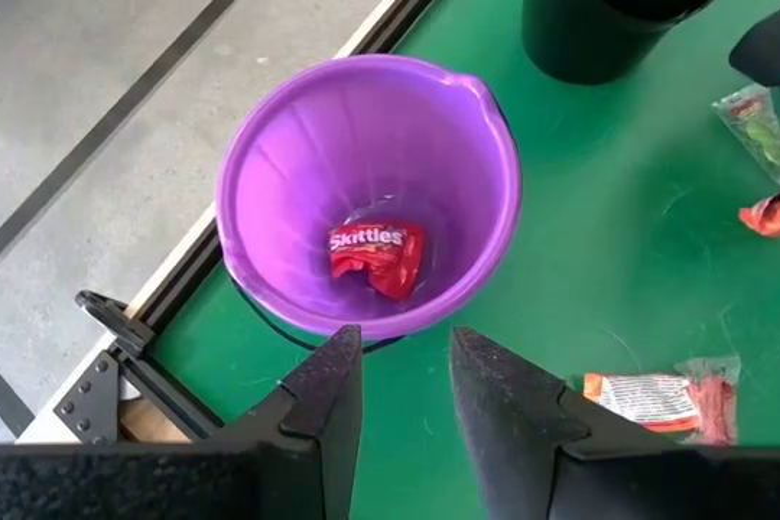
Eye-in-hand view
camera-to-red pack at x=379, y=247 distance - 14.0 inches.
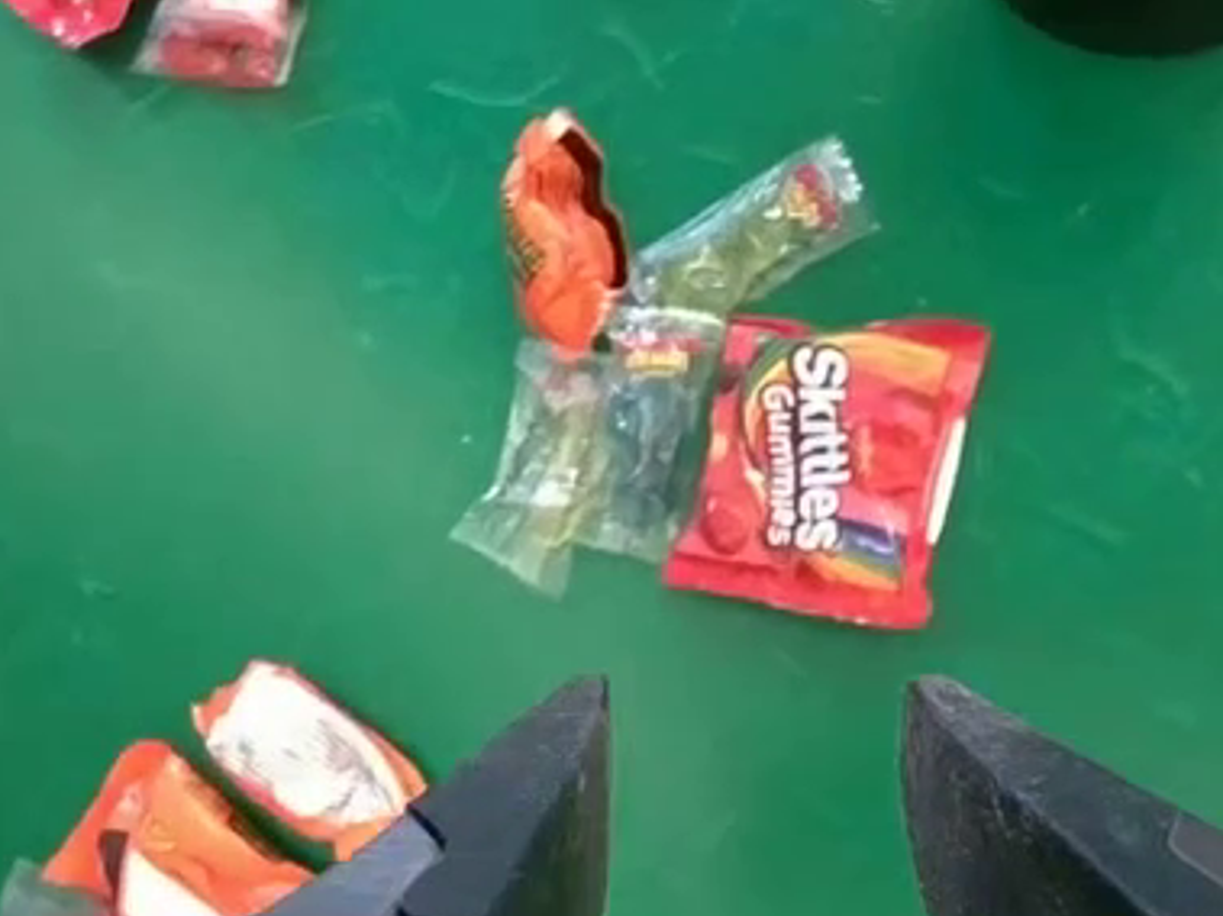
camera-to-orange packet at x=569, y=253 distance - 12.6 inches.
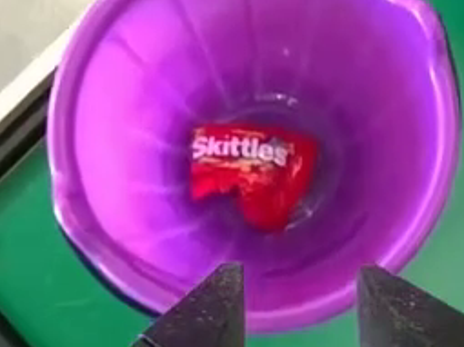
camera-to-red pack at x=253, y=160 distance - 13.5 inches.
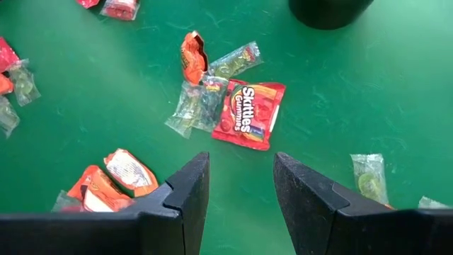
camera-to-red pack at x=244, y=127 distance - 11.5 inches.
